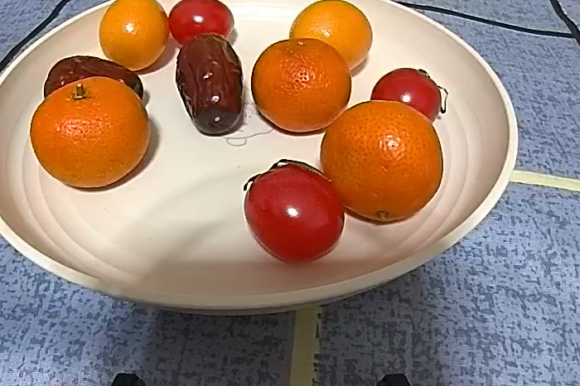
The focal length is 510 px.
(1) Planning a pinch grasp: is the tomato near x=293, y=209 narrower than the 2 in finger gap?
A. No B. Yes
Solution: B
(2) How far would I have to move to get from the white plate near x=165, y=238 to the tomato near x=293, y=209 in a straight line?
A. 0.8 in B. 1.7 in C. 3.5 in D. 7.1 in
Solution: B
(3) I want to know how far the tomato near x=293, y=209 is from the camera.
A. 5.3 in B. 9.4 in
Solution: A
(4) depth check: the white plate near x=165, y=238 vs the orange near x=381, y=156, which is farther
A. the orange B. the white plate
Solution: B
